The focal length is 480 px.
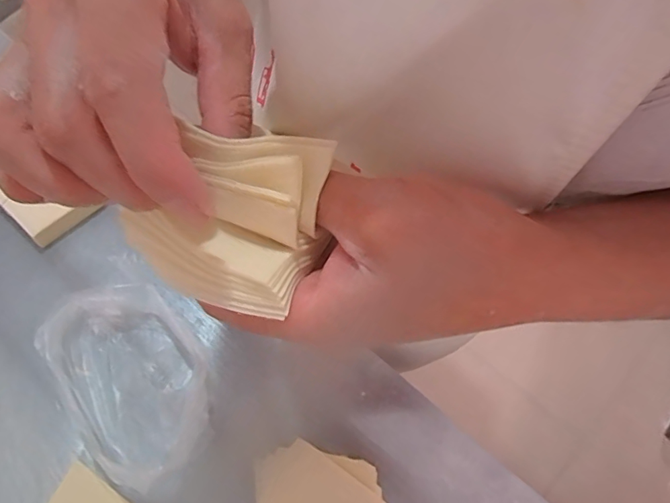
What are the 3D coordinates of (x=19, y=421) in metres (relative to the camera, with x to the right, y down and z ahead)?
(-0.367, 0.197, 0.523)

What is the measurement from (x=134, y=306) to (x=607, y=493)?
1.338m

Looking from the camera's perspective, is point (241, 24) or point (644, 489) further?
point (644, 489)

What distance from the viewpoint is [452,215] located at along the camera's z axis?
16.8 cm

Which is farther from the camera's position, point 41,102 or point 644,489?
point 644,489

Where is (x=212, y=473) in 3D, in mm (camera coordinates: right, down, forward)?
(-134, 240, 508)

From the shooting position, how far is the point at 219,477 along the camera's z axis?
0.508 metres

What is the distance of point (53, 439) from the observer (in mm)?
519

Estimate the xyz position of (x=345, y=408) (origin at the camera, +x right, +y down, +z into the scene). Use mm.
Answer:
(10, 179, 552)

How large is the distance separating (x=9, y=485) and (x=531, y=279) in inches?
23.45

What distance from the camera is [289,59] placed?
177 millimetres

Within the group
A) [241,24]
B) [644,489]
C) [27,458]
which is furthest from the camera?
[644,489]

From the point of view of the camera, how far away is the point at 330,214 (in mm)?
183

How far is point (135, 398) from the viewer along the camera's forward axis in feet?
1.753

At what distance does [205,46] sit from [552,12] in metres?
0.121

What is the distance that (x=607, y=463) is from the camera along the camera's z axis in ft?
4.456

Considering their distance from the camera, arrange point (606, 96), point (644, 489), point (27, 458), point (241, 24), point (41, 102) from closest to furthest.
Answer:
point (41, 102) < point (606, 96) < point (241, 24) < point (27, 458) < point (644, 489)

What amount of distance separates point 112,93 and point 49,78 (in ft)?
0.086

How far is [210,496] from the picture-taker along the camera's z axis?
0.503 m

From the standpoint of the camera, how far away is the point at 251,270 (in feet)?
0.586

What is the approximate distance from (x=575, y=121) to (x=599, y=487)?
1460 mm

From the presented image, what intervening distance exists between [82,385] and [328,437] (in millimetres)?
295

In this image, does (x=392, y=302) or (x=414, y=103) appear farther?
(x=414, y=103)
